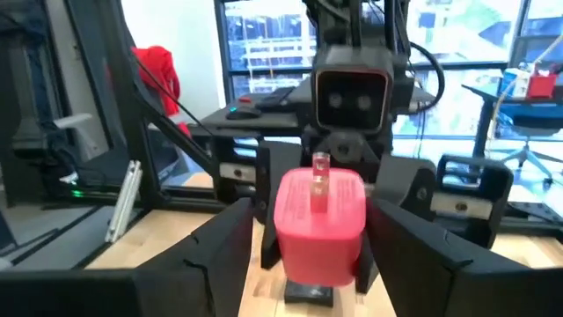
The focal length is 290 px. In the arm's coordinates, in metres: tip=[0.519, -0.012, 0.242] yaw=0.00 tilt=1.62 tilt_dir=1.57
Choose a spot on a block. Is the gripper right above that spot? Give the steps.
Block: at (318, 216)
Going straight down, the gripper lands at: (314, 206)
Offset right in the picture ~ 0.001 m
Offset up in the picture ~ -0.006 m
Picture right, in the arm's axes = (cos(yaw), sin(yaw)) = (cos(0.00), sin(0.00)) = (1.000, 0.000)
Picture up, in the arm's axes = (-sin(yaw), cos(yaw)) = (0.000, 1.000)
Move = offset right * picture right + offset up * picture up = 0.001 * (1.000, 0.000) + (-0.006) * (0.000, 1.000) = (0.001, -0.006) m
Target = tip + move = (0.519, -0.012) + (0.001, -0.006) = (0.520, -0.018) m
Length of the move = sqrt(0.001**2 + (-0.006)**2) = 0.006 m
Lined up (within 0.02 m)? 0.006 < 0.02, so yes
